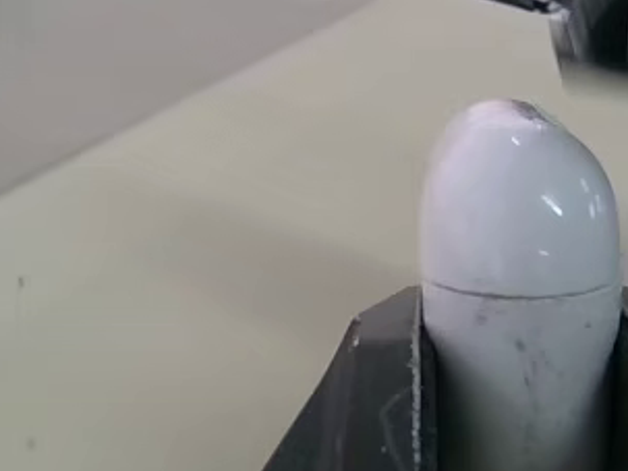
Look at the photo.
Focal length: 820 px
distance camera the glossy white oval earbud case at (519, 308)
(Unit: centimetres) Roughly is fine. 7 centimetres.
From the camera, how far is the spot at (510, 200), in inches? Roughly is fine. About 3 inches from the camera.
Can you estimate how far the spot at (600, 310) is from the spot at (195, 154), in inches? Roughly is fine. I'd say 11 inches.
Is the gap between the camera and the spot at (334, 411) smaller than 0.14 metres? yes
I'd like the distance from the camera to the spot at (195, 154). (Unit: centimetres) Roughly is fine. Maybe 34 centimetres.
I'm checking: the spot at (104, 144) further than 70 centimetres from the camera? no
